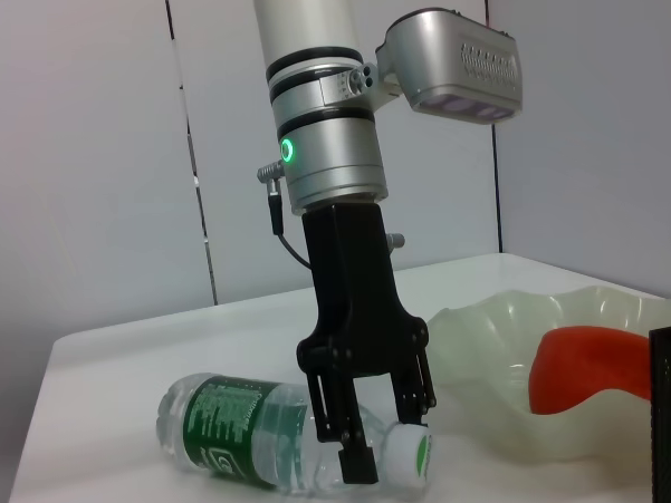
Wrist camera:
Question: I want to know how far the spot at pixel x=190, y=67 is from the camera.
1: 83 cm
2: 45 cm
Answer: 1: 83 cm

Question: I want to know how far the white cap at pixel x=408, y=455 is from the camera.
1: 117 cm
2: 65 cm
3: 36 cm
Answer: 3: 36 cm

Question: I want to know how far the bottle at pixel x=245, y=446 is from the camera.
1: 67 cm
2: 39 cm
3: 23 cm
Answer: 2: 39 cm

